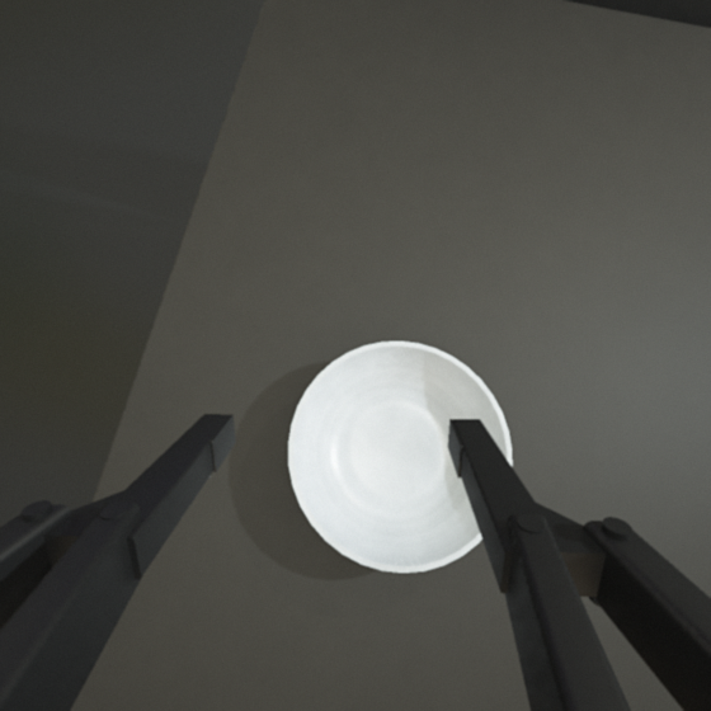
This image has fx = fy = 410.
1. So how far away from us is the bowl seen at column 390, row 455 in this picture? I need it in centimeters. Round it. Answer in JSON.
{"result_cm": 27}
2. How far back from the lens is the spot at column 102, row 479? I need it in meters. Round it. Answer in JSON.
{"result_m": 0.26}
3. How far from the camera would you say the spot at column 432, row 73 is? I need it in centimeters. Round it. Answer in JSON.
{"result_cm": 37}
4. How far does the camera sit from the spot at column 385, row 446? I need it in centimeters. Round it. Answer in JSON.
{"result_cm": 27}
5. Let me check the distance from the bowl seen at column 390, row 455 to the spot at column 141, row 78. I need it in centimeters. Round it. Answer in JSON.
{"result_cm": 147}
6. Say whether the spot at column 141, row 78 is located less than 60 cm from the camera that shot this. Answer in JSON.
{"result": false}
